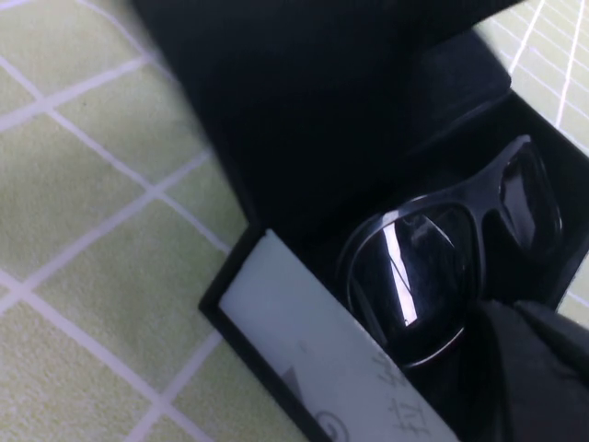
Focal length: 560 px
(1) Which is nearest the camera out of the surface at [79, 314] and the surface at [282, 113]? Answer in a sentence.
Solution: The surface at [79, 314] is closer.
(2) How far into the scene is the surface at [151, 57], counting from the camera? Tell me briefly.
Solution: 19 cm or so.
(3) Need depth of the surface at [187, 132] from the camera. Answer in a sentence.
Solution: That's 18 cm.
